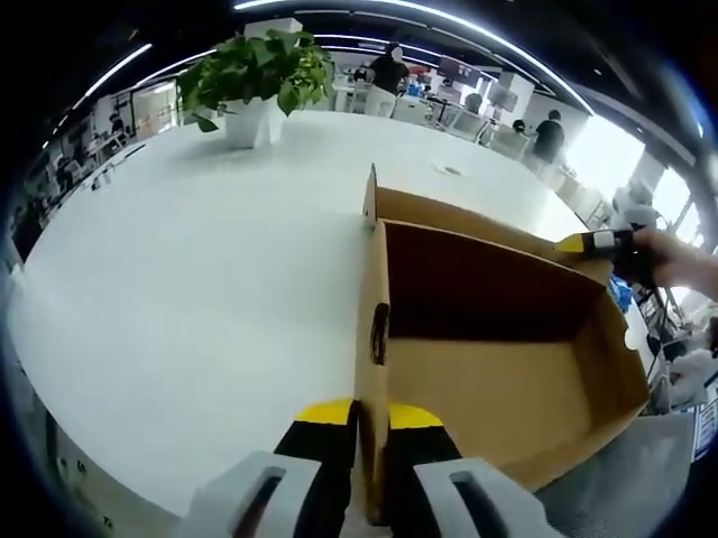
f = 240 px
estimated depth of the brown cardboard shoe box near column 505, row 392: 15.8 cm.
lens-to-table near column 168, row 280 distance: 18.7 cm.
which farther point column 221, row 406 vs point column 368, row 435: Point column 221, row 406.
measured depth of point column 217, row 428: 12.5 cm.
